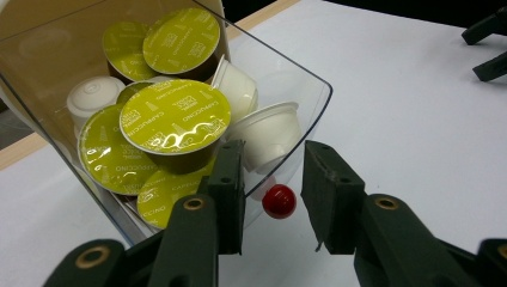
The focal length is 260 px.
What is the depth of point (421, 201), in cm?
23.5
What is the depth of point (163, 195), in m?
0.127
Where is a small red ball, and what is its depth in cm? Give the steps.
Pixel: (279, 200)
Edge pixels: (270, 216), (289, 188)
Span in pixels = √((289 − 270)² + (216 − 188)²) = 34 px
Physical span ≈ 1.4 cm
Distance from the camera = focal length × physical span ÷ span in pixels = 260 × 1.4 ÷ 34 = 10.7 cm
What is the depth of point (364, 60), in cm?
39.5
